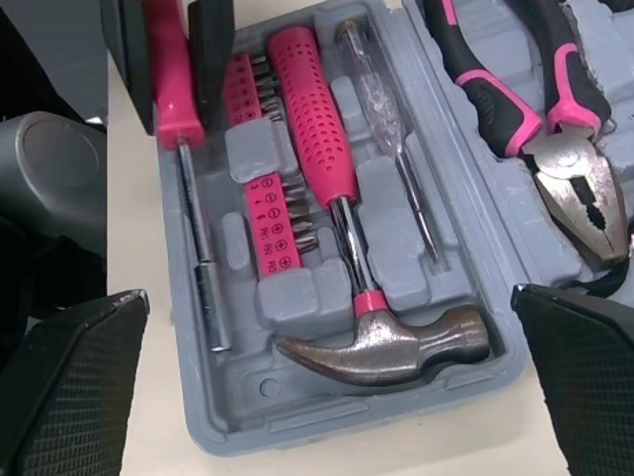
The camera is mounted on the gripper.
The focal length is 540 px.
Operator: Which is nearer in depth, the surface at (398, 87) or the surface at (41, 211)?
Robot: surface at (398, 87)
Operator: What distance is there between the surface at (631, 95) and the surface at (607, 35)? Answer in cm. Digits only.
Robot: 3.0
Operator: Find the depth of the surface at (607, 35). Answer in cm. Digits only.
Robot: 23.6
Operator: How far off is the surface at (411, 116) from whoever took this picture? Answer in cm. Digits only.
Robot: 23.4
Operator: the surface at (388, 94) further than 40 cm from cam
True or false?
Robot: False.
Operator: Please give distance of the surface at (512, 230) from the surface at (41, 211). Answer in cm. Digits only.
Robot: 30.1
